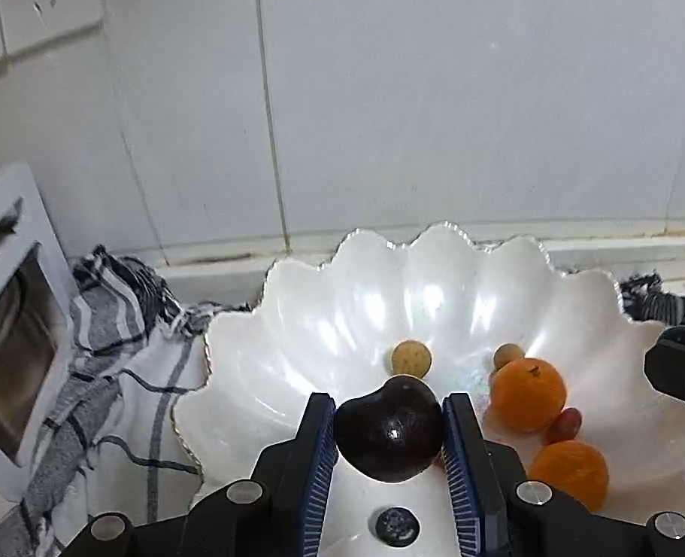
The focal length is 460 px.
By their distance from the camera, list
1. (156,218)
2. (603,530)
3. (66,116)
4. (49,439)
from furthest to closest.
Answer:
(156,218) → (66,116) → (49,439) → (603,530)

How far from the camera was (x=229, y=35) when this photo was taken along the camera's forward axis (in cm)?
26.1

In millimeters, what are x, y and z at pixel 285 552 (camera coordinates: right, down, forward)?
(-11, 47, 69)

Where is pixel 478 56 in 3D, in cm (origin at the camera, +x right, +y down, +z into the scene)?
(8.7, -14.8, 27.2)

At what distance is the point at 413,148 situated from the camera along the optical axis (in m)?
0.315

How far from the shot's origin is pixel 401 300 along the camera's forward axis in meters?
0.328

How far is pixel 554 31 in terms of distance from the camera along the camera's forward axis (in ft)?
0.843

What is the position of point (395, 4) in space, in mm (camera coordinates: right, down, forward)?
(30, -172, 252)

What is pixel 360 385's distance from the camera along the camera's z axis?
0.973 feet

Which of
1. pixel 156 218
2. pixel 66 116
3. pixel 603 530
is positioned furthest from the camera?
pixel 156 218

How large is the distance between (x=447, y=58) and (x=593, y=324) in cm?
20.4

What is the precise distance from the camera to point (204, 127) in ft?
0.983

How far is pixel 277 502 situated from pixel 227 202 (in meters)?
0.286

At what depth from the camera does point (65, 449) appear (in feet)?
0.814

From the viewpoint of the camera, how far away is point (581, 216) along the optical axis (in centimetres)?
34.9

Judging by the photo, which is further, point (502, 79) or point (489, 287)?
point (489, 287)

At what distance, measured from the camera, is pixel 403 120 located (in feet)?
0.990

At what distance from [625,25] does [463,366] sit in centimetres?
27.5

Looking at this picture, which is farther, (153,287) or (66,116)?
(153,287)

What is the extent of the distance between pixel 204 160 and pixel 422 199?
0.535 feet

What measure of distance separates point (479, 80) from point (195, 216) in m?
0.230

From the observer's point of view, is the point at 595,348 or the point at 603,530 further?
the point at 595,348

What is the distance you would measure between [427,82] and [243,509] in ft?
0.922
